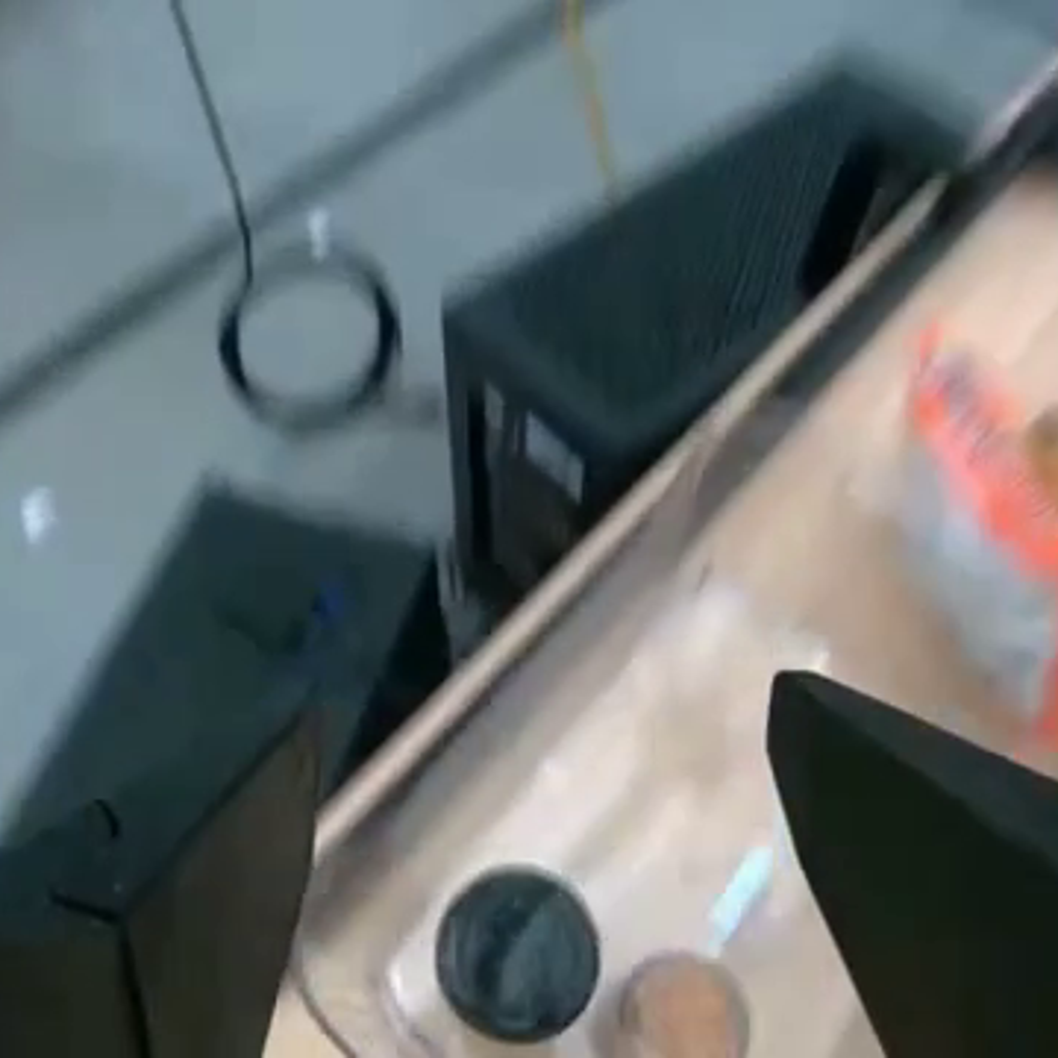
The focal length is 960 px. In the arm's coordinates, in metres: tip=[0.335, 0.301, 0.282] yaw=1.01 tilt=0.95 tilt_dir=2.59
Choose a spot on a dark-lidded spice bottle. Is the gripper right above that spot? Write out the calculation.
Dark-lidded spice bottle: at (515, 950)
Spot straight below the gripper: (507, 974)
Offset right in the image ≈ 0.002 m
Offset up in the image ≈ 0.006 m
Image right, in the arm's axes = (cos(yaw), sin(yaw)) = (cos(1.01), sin(1.01)) = (0.532, 0.847)
Image up, in the arm's axes = (-sin(yaw), cos(yaw)) = (-0.847, 0.532)
Move = offset right × image right + offset up × image up = 0.002 × (0.532, 0.847) + 0.006 × (-0.847, 0.532) = (-0.004, 0.005) m
Goal = tip + move = (0.335, 0.301) + (-0.004, 0.005) = (0.331, 0.306) m
Distance to move = √((-0.004)² + 0.005²) = 0.006 m
Lined up (within 0.02 m)? 0.006 < 0.02, so yes
